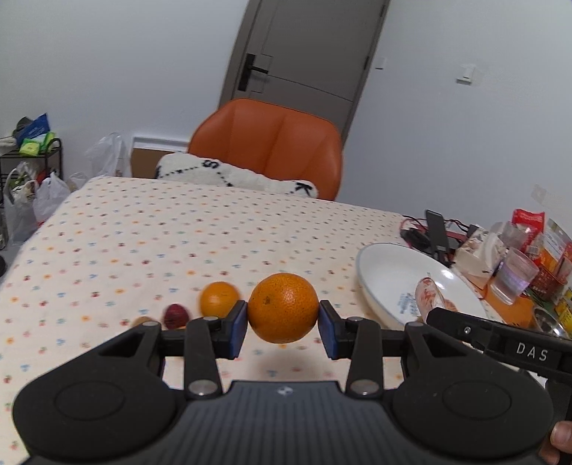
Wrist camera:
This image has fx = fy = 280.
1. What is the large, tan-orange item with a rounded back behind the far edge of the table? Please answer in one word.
Chair
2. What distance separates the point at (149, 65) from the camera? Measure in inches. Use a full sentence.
Along the camera's viewing axis, the point at (149, 65) is 48.5 in out.
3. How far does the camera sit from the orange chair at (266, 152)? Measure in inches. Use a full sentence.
The depth of the orange chair at (266, 152) is 33.4 in.
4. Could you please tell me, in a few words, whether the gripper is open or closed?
It is open.
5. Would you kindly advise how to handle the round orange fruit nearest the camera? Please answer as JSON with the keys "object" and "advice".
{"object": "round orange fruit", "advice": "Grip it gently around its sides so it neither bruises nor rolls away."}
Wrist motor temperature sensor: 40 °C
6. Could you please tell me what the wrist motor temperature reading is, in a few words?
It is 40 °C.
